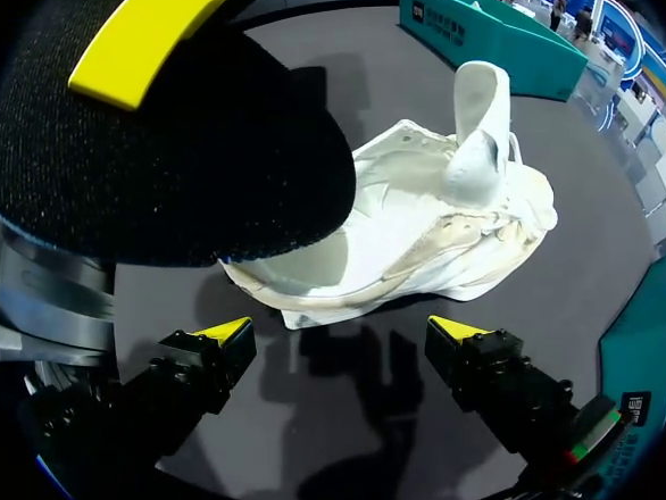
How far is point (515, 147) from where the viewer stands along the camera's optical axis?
13.1 centimetres

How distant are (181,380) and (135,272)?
291 millimetres

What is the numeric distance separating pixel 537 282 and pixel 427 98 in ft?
0.930

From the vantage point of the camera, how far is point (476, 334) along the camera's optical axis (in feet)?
0.255

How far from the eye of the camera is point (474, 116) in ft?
0.300

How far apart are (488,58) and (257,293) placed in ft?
1.399

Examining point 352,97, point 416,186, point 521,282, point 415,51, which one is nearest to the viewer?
point 416,186

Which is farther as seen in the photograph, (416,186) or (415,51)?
(415,51)

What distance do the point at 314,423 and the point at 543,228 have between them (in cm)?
26.1

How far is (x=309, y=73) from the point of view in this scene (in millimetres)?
333

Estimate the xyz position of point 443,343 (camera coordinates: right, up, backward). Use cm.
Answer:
(4.9, -4.2, -9.3)

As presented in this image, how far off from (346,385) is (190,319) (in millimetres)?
168

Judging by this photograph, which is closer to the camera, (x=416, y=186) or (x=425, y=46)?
(x=416, y=186)

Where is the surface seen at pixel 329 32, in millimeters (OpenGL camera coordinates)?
(-15, 529, -409)

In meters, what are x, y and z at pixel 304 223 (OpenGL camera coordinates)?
(-0.009, 0.008, -0.075)

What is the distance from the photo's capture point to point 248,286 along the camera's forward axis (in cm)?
11.8

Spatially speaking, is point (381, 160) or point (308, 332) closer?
point (381, 160)

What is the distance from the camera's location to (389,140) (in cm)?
12.1

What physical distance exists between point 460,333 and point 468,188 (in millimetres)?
62

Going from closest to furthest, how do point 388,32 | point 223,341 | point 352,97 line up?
point 223,341, point 352,97, point 388,32

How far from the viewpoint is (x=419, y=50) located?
0.338 metres

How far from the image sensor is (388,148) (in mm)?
127

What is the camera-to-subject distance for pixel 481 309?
0.600 feet
